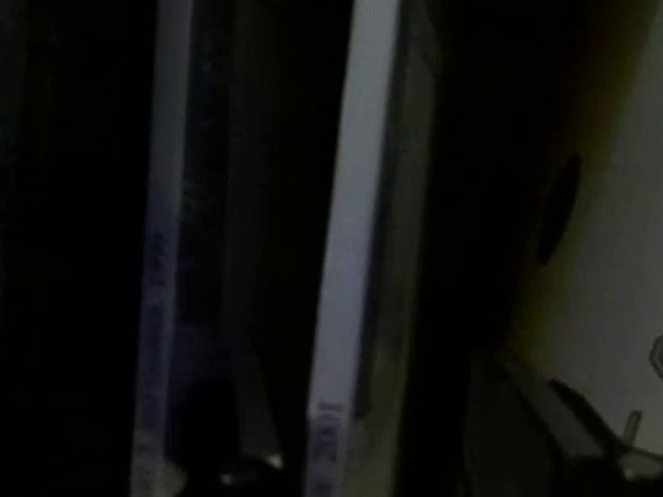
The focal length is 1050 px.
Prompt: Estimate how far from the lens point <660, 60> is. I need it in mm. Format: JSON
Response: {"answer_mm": 172}

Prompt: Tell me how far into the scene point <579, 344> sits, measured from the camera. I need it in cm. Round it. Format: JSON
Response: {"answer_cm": 17}

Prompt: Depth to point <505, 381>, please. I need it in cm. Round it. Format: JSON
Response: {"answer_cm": 16}

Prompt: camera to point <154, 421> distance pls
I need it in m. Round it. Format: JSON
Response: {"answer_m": 0.14}

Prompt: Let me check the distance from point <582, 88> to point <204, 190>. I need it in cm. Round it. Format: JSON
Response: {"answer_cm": 7}

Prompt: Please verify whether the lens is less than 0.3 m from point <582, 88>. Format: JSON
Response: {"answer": true}

